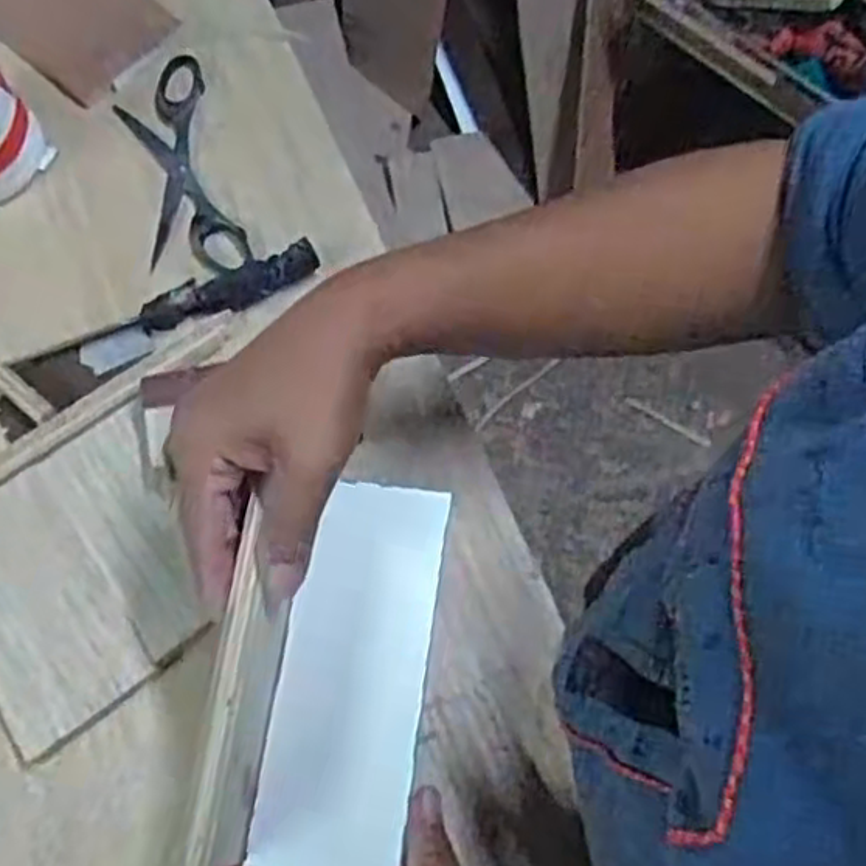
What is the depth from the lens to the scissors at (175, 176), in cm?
59.2
